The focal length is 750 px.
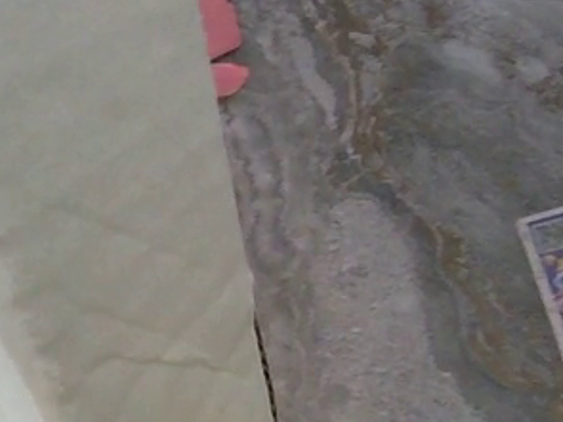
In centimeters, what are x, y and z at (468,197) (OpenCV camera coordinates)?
(9.0, -0.6, 37.2)

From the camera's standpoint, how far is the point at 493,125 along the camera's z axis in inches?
15.17

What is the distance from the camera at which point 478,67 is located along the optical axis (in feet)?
1.32

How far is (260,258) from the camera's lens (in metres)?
0.39

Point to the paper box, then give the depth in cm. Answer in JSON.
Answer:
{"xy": [65, 193], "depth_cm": 5.2}

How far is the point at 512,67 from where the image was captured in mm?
396

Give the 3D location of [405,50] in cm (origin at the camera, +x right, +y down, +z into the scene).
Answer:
(6.6, -8.6, 42.1)

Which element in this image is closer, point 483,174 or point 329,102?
point 483,174

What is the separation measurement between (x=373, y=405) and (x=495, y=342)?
0.200 feet

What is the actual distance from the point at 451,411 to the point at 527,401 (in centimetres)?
3.2

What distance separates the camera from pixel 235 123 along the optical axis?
0.44 m

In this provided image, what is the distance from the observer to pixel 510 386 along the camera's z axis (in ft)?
1.07

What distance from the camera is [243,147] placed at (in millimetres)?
427

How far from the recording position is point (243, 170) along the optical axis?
420 millimetres

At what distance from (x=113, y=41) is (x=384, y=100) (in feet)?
1.20

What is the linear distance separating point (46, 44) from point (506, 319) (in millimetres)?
319

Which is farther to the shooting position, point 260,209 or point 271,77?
point 271,77

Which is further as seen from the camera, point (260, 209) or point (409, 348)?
point (260, 209)
